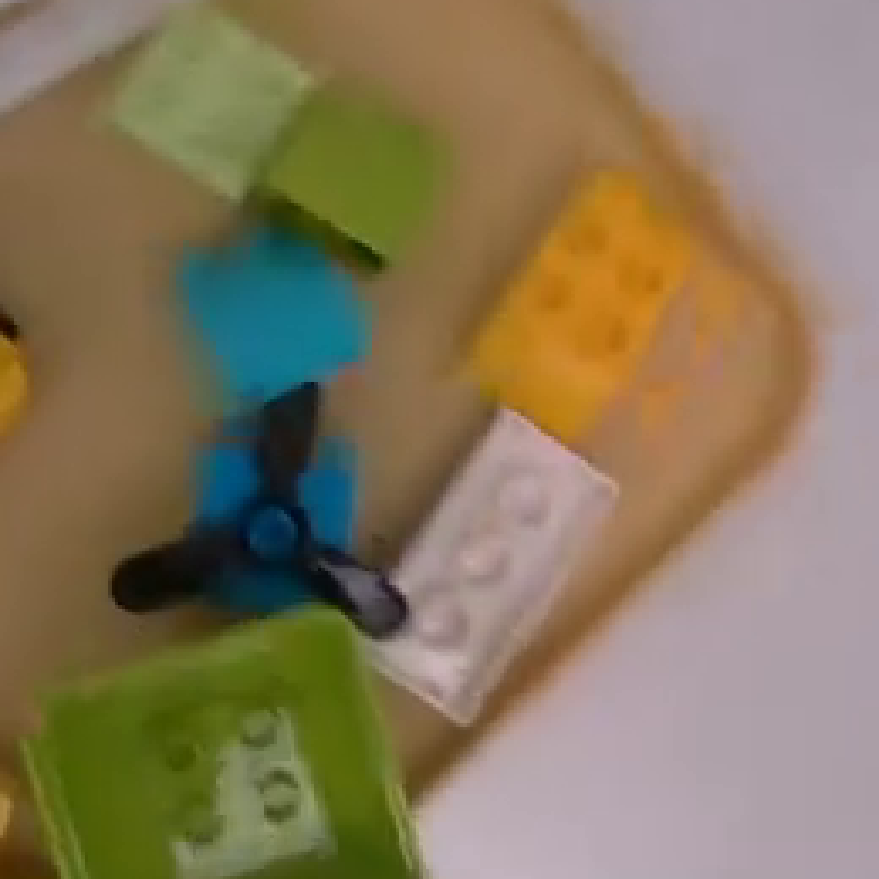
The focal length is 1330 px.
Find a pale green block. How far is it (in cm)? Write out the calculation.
Pixel: (214, 92)
Endpoints: (143, 53), (279, 141)
Size in pixels = √((279 − 143)² + (141 − 53)²) = 162 px
Actual size ≈ 3.3 cm
Depth = focal length × actual size / size in pixels = 1330 × 3.3 / 162 = 27.1 cm
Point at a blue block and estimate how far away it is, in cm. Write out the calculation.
Pixel: (275, 312)
Endpoints: (197, 339), (348, 280)
Size in pixels = √((348 − 197)² + (339 − 280)²) = 162 px
Actual size ≈ 3.4 cm
Depth = focal length × actual size / size in pixels = 1330 × 3.4 / 162 = 27.9 cm
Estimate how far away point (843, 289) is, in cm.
33.5
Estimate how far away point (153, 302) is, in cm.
29.4
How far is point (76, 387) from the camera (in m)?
0.290
